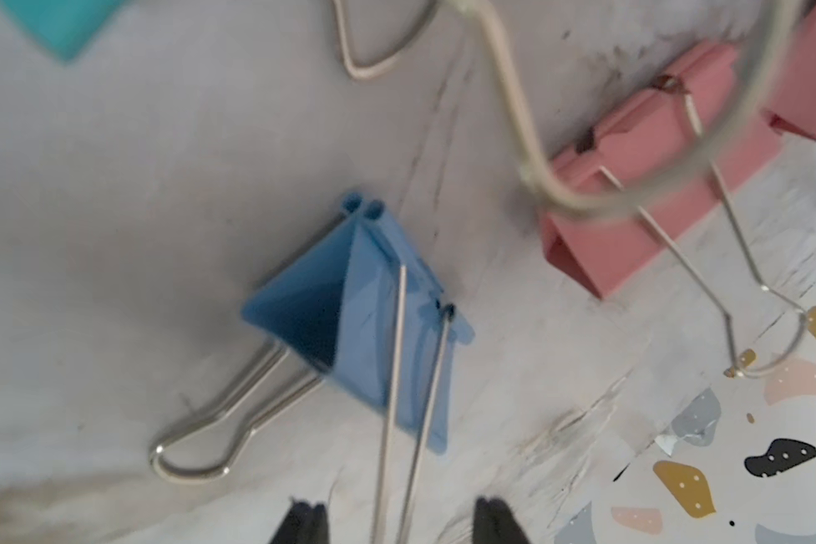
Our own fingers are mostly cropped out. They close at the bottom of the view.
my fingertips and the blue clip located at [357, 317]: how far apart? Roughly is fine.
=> Approximately 4 centimeters.
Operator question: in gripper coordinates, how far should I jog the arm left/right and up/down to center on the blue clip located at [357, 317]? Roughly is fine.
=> Left: 1 centimeter / up: 4 centimeters.
